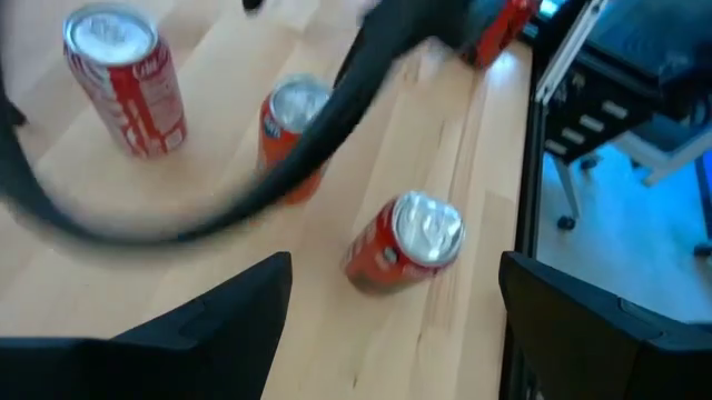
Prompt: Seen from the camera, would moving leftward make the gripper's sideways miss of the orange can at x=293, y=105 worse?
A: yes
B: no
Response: B

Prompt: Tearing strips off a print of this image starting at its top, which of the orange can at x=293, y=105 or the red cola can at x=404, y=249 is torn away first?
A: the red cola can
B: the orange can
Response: B

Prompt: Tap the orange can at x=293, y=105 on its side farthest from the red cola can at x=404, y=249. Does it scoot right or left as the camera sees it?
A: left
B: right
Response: B

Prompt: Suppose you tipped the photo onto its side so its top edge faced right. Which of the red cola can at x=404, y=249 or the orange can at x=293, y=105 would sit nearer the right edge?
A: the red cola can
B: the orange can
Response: B

